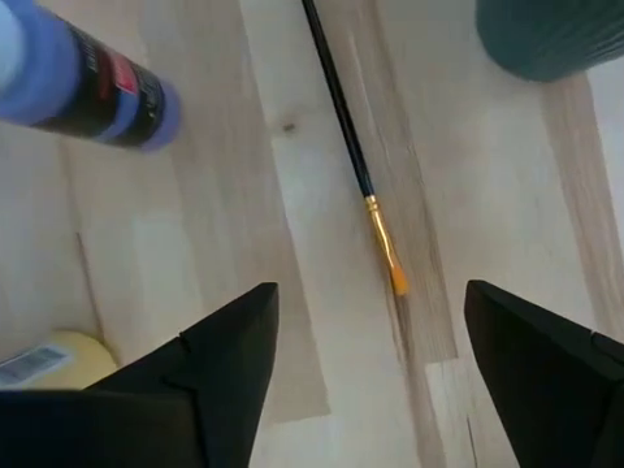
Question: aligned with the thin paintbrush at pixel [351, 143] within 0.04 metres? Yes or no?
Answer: Yes.

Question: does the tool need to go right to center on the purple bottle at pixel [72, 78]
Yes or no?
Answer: No.

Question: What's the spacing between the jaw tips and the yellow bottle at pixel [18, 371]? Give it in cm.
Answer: 13.7

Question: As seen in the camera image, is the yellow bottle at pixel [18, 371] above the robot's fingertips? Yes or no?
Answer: No.

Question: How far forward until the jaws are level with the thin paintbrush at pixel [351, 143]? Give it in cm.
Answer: 8.0

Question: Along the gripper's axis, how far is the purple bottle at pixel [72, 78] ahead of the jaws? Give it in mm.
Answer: 27

